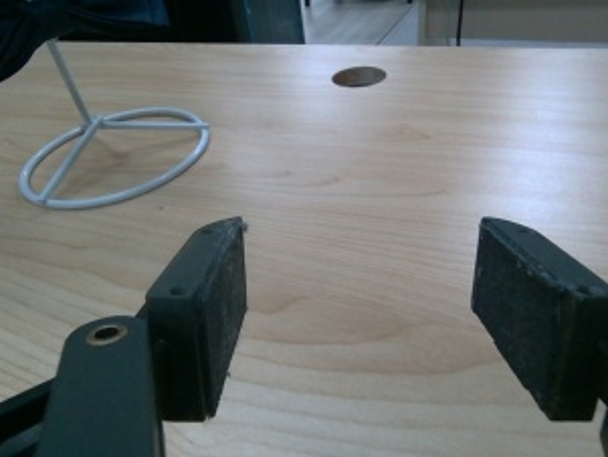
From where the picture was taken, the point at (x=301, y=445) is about 6.0 inches away.
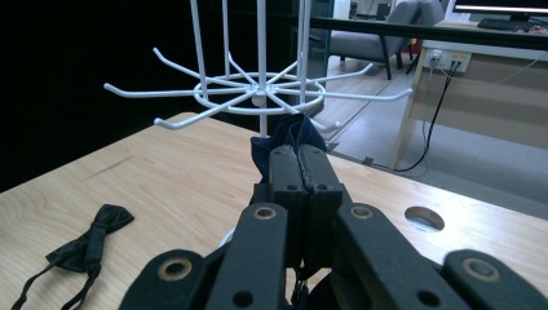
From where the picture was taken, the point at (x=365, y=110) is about 92.5 inches away.
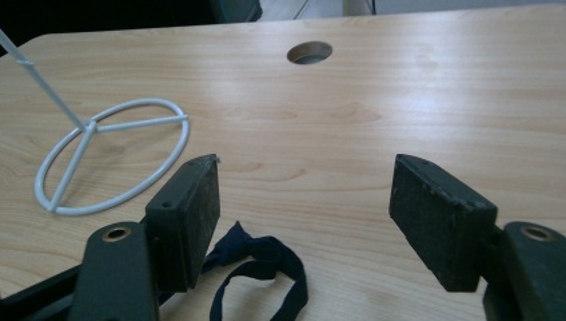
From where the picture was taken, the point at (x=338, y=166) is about 7.9 inches away.
